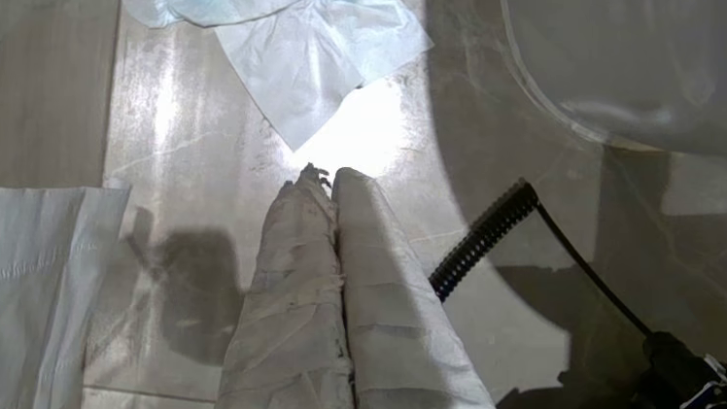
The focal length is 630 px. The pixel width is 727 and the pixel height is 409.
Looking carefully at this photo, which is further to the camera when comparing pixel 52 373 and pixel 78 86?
pixel 78 86

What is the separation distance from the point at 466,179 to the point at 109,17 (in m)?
0.36

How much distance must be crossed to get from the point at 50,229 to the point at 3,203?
0.04m

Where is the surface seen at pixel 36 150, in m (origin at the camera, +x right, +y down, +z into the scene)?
(-0.224, -0.038, 0.405)

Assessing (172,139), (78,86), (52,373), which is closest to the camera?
(52,373)

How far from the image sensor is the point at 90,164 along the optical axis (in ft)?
1.71

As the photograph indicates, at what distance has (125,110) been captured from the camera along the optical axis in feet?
1.84

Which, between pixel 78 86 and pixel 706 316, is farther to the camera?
pixel 706 316

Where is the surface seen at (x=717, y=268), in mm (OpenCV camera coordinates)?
(325, 61, 630)

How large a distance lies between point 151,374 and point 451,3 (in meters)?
0.45

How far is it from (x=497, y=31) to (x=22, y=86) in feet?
1.39

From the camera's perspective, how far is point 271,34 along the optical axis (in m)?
0.57

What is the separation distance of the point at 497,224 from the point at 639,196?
0.13 metres

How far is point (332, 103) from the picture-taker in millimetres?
586

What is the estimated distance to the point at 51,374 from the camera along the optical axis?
218 mm

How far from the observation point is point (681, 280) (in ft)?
2.05

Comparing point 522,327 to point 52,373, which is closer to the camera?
point 52,373

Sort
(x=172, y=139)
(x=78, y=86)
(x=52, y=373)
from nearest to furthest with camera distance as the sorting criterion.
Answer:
1. (x=52, y=373)
2. (x=78, y=86)
3. (x=172, y=139)

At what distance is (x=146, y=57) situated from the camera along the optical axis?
0.56 meters

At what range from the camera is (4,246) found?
0.533 feet

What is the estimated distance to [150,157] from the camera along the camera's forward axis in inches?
22.24

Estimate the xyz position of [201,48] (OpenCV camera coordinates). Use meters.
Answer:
(-0.150, -0.145, 0.571)

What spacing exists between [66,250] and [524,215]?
0.48 m
